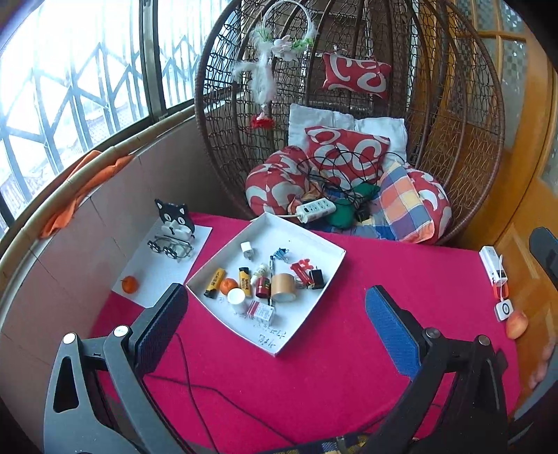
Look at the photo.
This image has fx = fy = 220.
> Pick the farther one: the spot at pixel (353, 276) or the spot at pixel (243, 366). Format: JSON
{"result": "spot at pixel (353, 276)"}
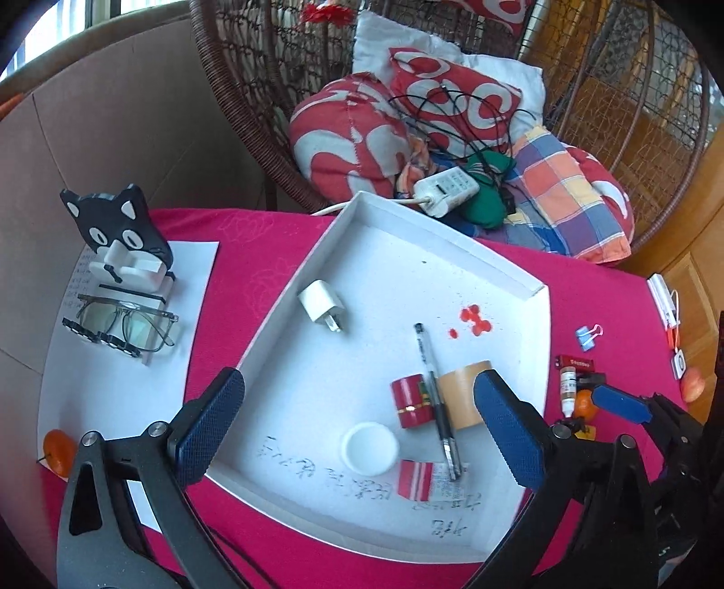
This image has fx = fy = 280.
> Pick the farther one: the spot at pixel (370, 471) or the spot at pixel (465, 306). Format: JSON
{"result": "spot at pixel (465, 306)"}
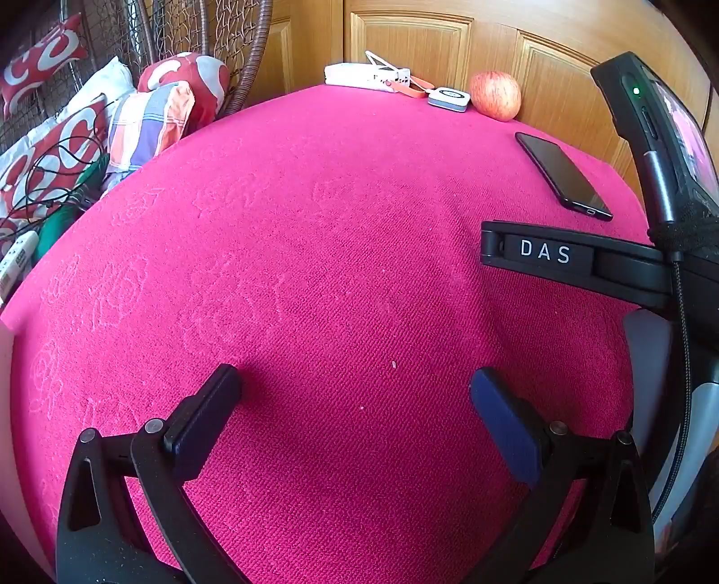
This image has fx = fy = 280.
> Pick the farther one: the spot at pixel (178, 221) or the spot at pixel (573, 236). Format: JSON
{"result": "spot at pixel (178, 221)"}
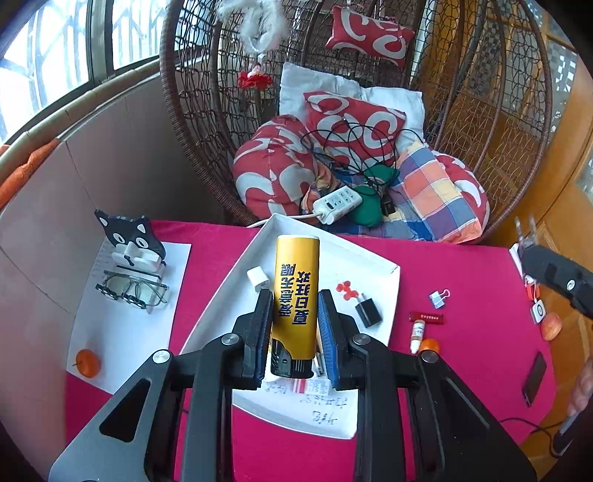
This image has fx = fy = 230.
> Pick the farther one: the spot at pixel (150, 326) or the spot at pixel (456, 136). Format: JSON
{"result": "spot at pixel (456, 136)"}
